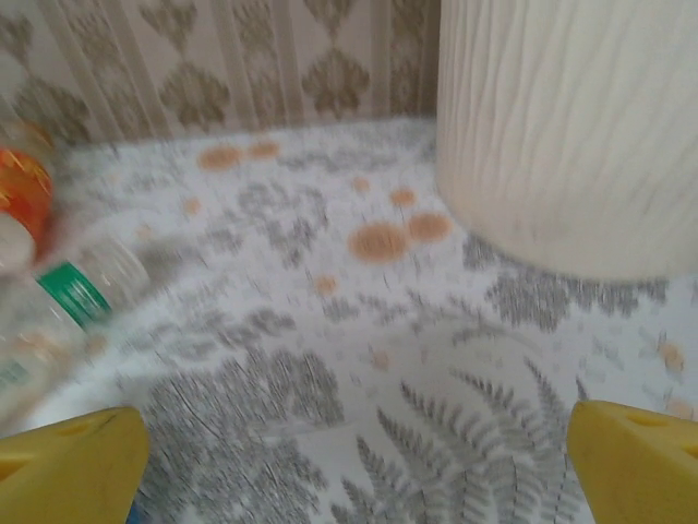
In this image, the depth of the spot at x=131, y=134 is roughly 44.4 centimeters.
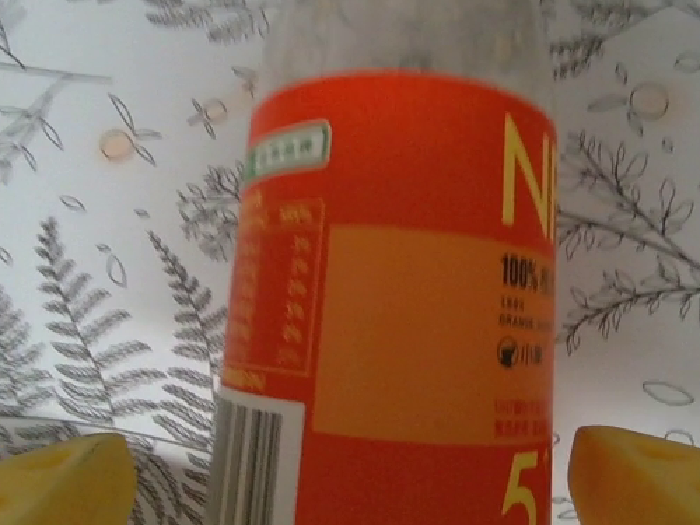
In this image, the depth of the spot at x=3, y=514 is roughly 6.6 centimeters.
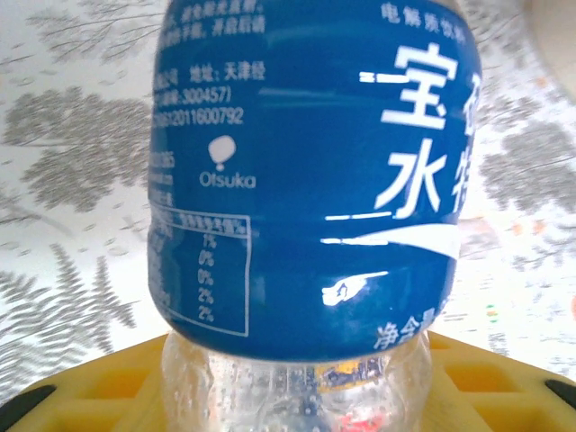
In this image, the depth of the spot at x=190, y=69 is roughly 5.8 centimeters.
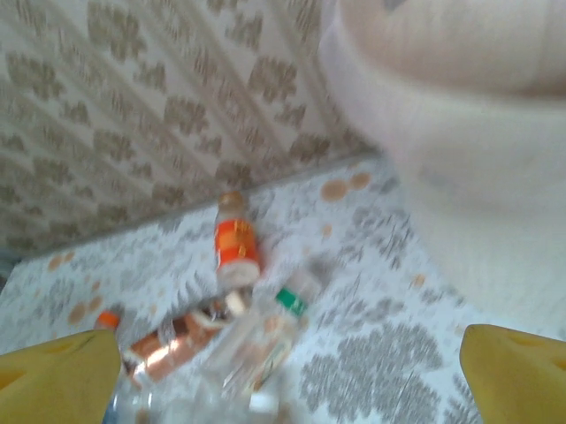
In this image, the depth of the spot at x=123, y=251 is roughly 65.0 centimeters.
